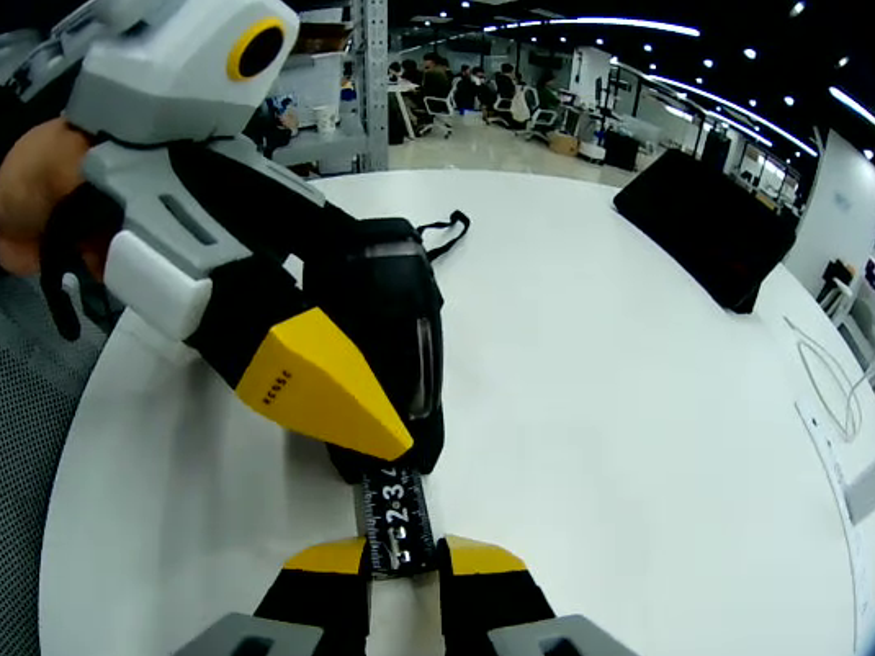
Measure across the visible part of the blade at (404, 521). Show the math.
Real size ≈ 2.3 cm
Edges: (365, 527), (429, 518)
Apparent size = sqrt((429 - 365)^2 + (527 - 518)^2) = 65 px
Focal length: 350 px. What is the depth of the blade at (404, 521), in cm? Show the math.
Distance = focal length * real size / apparent size = 350 * 2.3 / 65 = 12.4 cm
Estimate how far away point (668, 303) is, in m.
0.224
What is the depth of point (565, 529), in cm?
12.2
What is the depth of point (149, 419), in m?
0.160
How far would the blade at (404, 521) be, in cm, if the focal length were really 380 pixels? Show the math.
Distance = focal length * real size / apparent size = 380 * 2.3 / 65 = 13.4 cm
